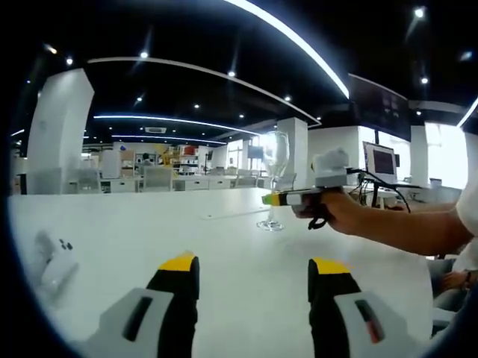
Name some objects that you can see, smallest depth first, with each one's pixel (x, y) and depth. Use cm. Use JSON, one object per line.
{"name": "white plastic device", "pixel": [329, 168], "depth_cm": 27.4}
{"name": "clear wine glass", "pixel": [275, 145], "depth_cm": 34.0}
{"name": "white cabinet", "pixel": [120, 186], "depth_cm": 148.3}
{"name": "office chair", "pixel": [156, 179], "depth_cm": 175.0}
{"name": "white cabinet", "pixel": [197, 184], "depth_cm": 216.9}
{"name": "white cabinet", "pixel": [222, 183], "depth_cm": 235.8}

